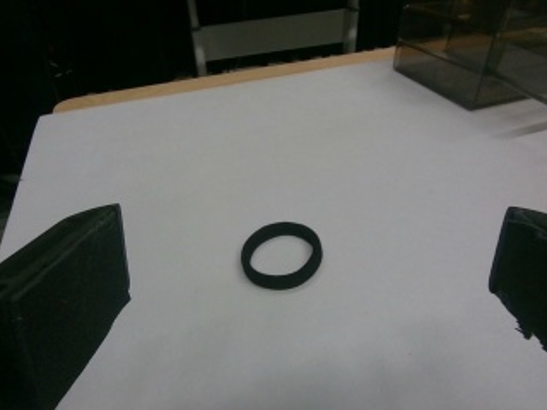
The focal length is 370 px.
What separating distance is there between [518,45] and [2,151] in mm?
1600

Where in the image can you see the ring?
(281,255)

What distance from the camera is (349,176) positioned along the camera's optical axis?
290 millimetres

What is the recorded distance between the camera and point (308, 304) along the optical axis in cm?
19.9

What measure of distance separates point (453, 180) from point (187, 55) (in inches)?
64.92

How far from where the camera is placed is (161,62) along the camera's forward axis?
161.2cm

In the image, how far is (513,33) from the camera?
0.320 metres

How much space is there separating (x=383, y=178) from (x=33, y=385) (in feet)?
0.860

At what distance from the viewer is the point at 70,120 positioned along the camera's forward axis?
39.7 cm

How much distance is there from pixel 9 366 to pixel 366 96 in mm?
397

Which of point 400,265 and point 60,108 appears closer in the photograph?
point 400,265

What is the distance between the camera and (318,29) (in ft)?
4.977

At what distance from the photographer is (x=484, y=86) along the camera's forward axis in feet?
1.130

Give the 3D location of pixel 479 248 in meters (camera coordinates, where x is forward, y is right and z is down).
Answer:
(0.224, 0.125, 0.027)

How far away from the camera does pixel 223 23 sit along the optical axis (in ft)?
5.268

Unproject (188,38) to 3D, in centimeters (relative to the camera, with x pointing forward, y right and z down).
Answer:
(163.9, -37.4, -73.8)

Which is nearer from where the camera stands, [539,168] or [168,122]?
[539,168]

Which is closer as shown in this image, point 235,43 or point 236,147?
point 236,147
